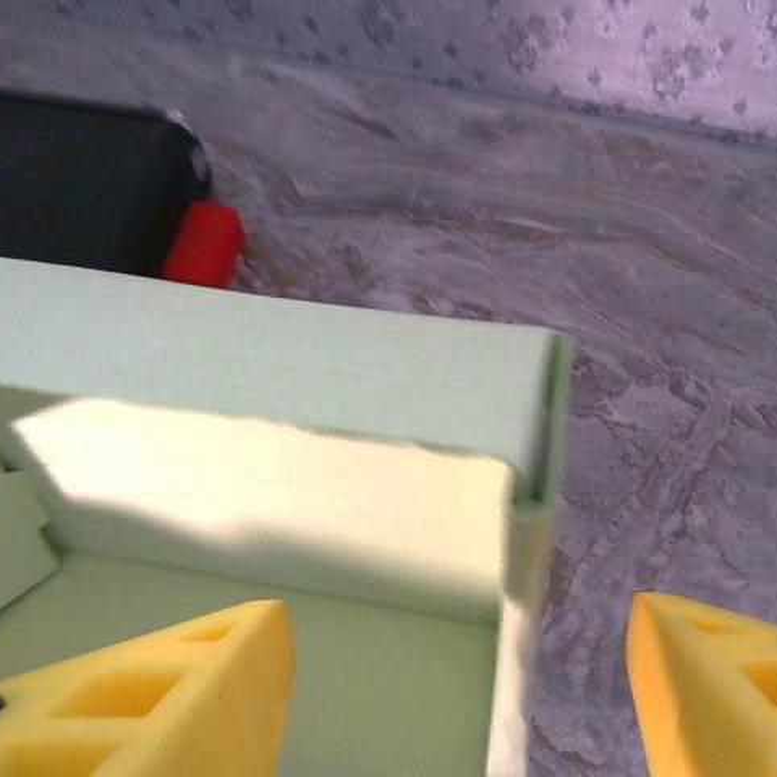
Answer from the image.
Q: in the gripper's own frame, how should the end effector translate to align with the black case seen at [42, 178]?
Just 238 mm to the left and 28 mm up.
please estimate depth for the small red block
394 mm.
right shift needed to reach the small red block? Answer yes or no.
no
